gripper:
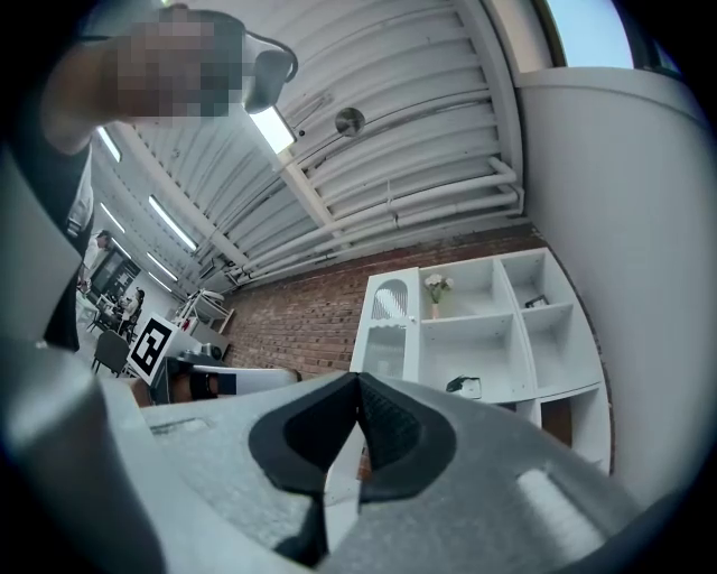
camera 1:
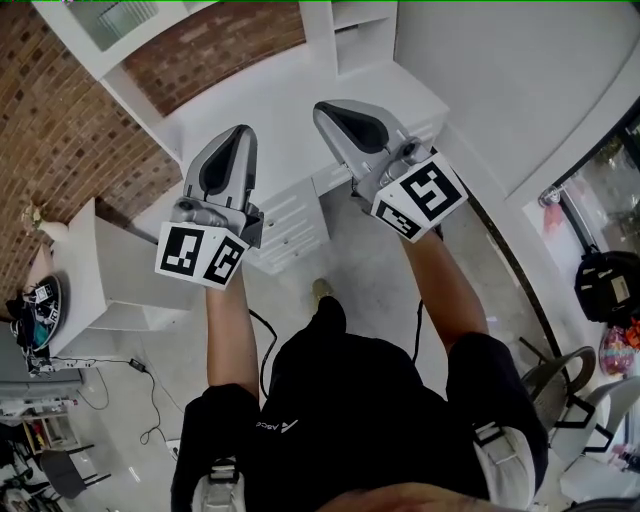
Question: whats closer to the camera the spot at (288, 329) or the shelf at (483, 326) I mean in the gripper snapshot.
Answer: shelf at (483, 326)

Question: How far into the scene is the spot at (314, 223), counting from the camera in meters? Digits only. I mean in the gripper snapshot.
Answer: 2.20

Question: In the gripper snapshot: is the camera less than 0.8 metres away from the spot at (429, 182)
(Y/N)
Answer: N.

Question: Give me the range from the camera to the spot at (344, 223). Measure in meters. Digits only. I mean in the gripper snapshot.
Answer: 1.58

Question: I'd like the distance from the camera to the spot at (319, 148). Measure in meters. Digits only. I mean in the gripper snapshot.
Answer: 1.42

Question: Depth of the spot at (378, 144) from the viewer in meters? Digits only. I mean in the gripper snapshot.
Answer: 1.30

